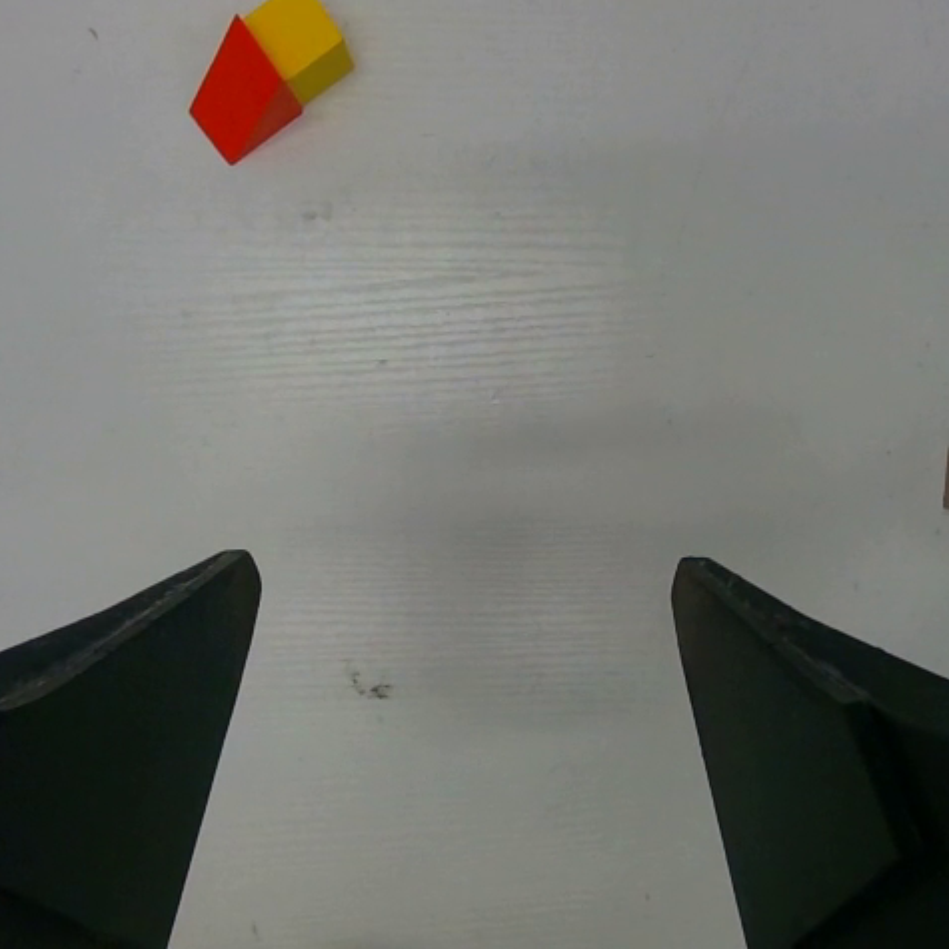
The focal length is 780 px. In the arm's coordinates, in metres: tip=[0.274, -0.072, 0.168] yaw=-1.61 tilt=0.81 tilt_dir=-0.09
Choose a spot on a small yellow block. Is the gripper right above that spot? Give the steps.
Small yellow block: at (294, 30)
Spot straight below the gripper: (458, 496)
Offset right in the picture ≈ -0.054 m
Offset up in the picture ≈ 0.159 m
Picture right, in the arm's axes = (cos(yaw), sin(yaw)) = (cos(-1.61), sin(-1.61)) = (-0.039, -0.999)
Picture up, in the arm's axes = (-sin(yaw), cos(yaw)) = (0.999, -0.039)
Move = offset right × picture right + offset up × picture up = -0.054 × (-0.039, -0.999) + 0.159 × (0.999, -0.039) = (0.161, 0.048) m
Goal = tip + move = (0.274, -0.072) + (0.161, 0.048) = (0.435, -0.024) m
Distance to move = √(0.161² + 0.048²) = 0.168 m
Lined up (within 0.02 m)? 0.168 ≥ 0.02, so no
